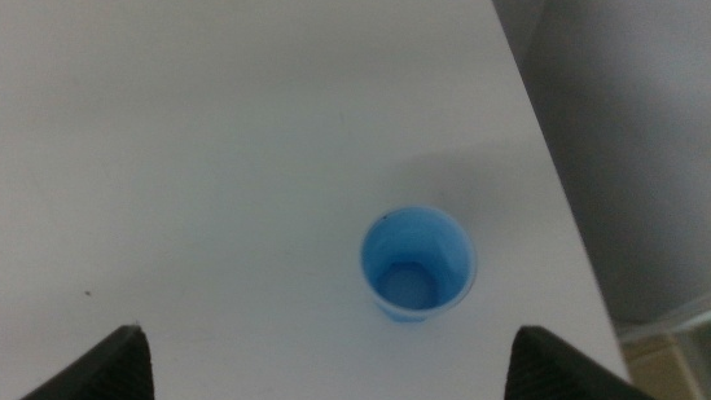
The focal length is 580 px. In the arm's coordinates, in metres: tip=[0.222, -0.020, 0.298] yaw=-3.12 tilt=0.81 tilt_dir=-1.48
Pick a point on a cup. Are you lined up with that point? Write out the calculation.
Cup: at (416, 266)
Spot straight below the gripper: below the picture
Offset right in the picture ≈ 0.062 m
Offset up in the picture ≈ 0.134 m
Picture right, in the arm's axes = (cos(yaw), sin(yaw)) = (cos(-3.12), sin(-3.12)) = (-1.000, -0.022)
Picture up, in the arm's axes = (-sin(yaw), cos(yaw)) = (0.022, -1.000)
Move = offset right × picture right + offset up × picture up = 0.062 × (-1.000, -0.022) + 0.134 × (0.022, -1.000) = (-0.059, -0.135) m
Goal = tip + move = (0.222, -0.020) + (-0.059, -0.135) = (0.163, -0.155) m
Distance to move = √((-0.059)² + (-0.135)²) = 0.147 m
Lined up (within 0.02 m)? 0.147 ≥ 0.02, so no
